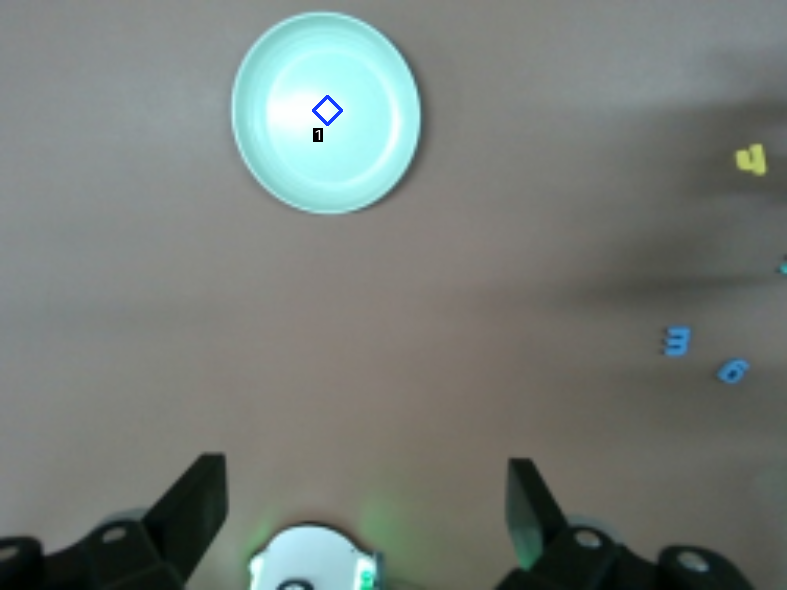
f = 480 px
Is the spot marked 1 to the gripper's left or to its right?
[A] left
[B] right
A
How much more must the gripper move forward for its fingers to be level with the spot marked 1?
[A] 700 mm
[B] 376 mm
B
